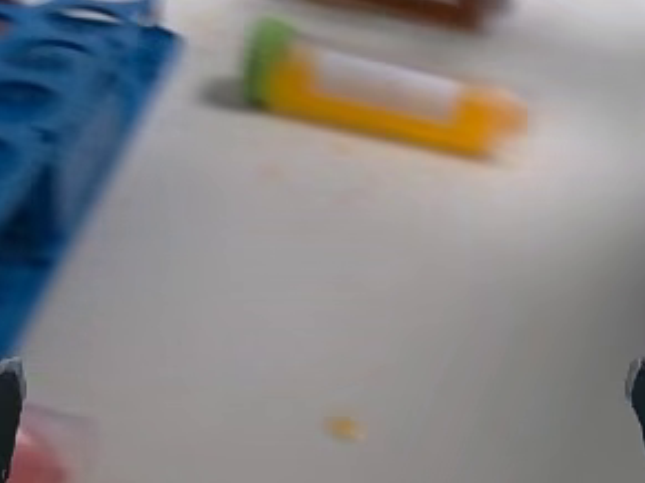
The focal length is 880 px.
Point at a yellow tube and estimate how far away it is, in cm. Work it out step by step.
Location: (300, 78)
Endpoints: (248, 57), (504, 137)
Size in pixels = √((504 - 248)² + (137 - 57)²) = 268 px
Actual size ≈ 10.5 cm
Distance from the camera = focal length · actual size / size in pixels = 880 · 10.5 / 268 = 34.5 cm
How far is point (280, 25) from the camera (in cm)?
35.2
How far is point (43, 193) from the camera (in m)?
0.246
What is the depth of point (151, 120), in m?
0.344
